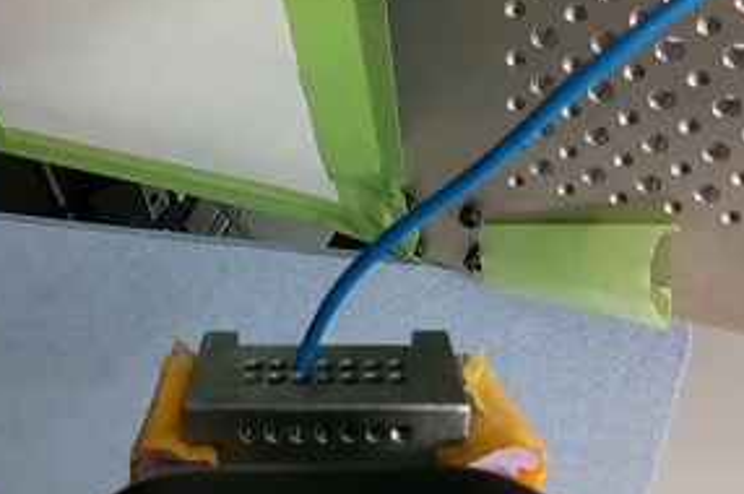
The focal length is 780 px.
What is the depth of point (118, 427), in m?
0.607
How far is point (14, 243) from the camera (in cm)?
48.1
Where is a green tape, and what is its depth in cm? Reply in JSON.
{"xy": [573, 263], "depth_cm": 33.5}
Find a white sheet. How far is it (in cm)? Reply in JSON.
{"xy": [136, 53], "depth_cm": 37.8}
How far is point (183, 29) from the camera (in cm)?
34.9
